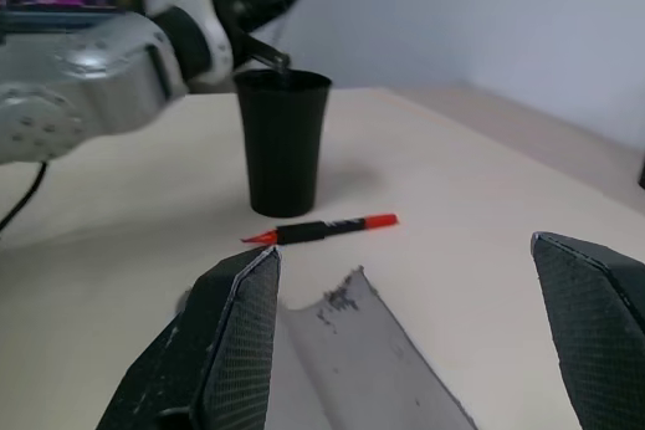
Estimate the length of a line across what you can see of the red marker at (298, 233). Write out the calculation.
Real span ≈ 13.8 cm
Opposite edges: (242, 241), (398, 220)
Apparent span = sqrt((398 - 242)^2 + (241 - 220)^2) = 157 px
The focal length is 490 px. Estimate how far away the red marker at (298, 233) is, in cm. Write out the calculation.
Distance from the camera = focal length * real span / apparent span = 490 * 13.8 / 157 = 43.1 cm
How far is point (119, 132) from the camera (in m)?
0.310
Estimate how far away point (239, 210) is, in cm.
44.1
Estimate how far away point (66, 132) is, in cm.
29.3
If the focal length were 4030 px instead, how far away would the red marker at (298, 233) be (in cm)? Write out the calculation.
Distance from the camera = focal length * real span / apparent span = 4030 * 13.8 / 157 = 354.2 cm
